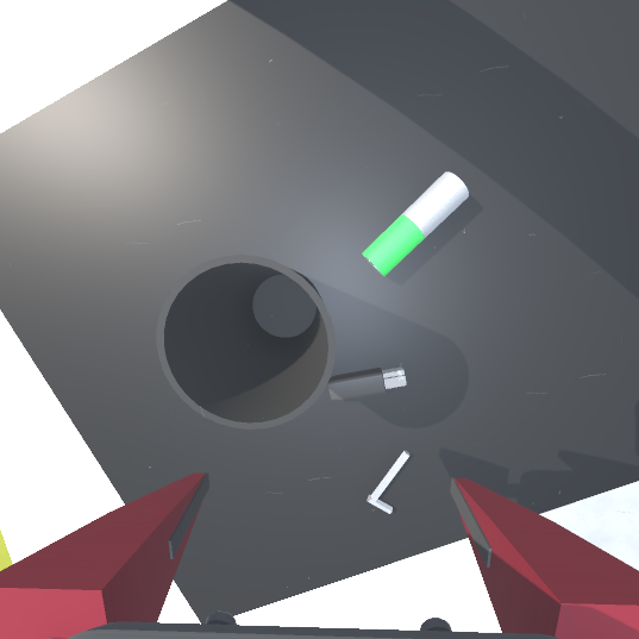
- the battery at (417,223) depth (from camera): 0.20 meters
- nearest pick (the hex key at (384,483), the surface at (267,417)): the surface at (267,417)
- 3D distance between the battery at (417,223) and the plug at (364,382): 0.11 meters
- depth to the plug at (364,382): 0.23 meters
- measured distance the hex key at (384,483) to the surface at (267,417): 0.16 meters
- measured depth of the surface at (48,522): 0.28 meters
